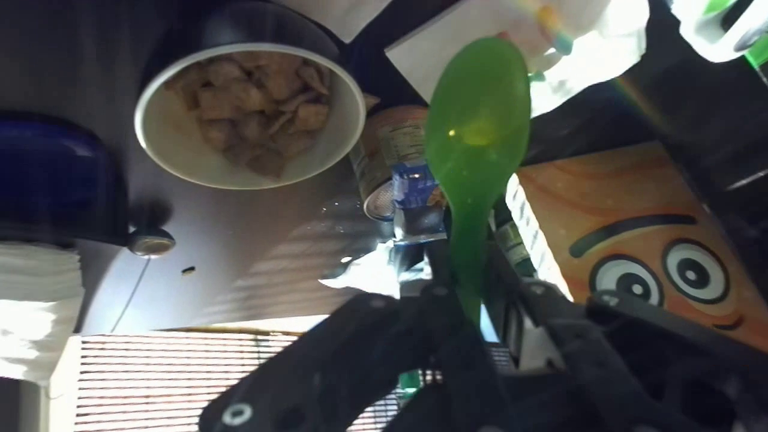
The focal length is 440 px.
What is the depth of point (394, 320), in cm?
11.7
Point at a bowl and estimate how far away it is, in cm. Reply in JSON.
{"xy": [252, 26], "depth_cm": 18.4}
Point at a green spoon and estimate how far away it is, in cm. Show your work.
Pixel: (478, 119)
Opposite edges: (452, 264), (495, 38)
Size in pixels = sqrt((495 - 452)^2 + (264 - 38)^2) = 230 px
Actual size ≈ 7.4 cm
Depth = focal length * actual size / size in pixels = 440 * 7.4 / 230 = 14.2 cm
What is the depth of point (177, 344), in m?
1.035
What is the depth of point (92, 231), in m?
0.327
